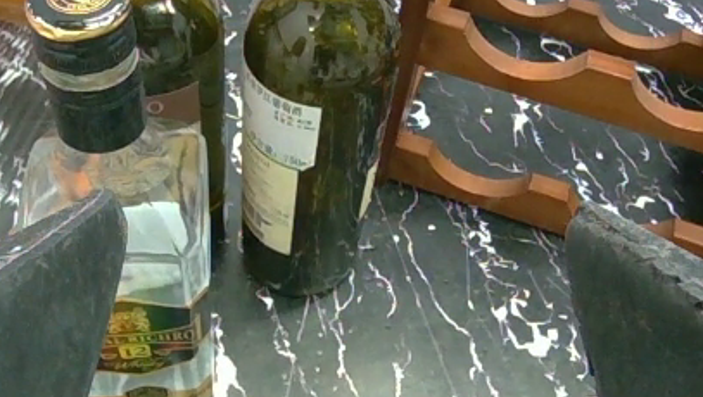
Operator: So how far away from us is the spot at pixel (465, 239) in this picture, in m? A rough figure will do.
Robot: About 0.51 m.
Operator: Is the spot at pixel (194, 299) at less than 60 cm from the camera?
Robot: Yes.
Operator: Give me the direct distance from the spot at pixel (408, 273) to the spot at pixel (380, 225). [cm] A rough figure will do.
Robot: About 4 cm.
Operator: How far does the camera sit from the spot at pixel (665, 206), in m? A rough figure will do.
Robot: About 0.55 m.
